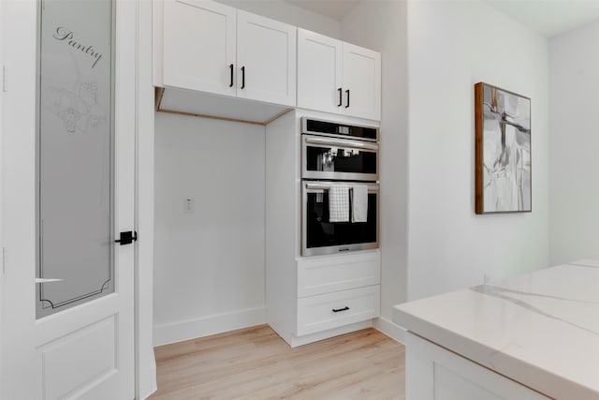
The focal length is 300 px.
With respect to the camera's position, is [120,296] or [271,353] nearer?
[120,296]

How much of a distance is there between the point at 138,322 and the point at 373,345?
5.40ft

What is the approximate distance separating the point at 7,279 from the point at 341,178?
1.93 meters

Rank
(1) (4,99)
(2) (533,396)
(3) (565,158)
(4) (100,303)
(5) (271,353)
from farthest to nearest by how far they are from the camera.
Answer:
(3) (565,158) → (5) (271,353) → (4) (100,303) → (1) (4,99) → (2) (533,396)

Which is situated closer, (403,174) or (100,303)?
(100,303)

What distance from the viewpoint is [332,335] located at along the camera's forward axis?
245 cm

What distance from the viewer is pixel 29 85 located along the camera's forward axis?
1.23 meters

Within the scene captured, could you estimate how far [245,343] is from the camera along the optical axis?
2.34 m

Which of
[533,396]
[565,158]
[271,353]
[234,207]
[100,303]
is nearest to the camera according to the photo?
[533,396]

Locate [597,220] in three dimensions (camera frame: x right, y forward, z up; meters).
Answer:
(3.07, 3.14, -0.21)

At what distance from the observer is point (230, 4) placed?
8.28 feet

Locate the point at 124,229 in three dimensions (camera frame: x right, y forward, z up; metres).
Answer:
(-0.93, 1.63, -0.16)

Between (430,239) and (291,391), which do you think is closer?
(291,391)

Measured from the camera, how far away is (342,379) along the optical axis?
1.89 metres

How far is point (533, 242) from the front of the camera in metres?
3.35

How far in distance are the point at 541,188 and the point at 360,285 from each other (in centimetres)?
256

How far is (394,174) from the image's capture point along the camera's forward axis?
8.02ft

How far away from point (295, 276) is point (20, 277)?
151 cm

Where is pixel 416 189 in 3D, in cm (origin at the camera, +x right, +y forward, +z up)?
(91, 237, 8)

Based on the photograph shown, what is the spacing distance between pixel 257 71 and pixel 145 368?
1.95 meters

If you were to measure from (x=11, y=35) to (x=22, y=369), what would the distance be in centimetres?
131

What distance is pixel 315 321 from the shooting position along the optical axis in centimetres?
230

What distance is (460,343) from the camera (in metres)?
0.60
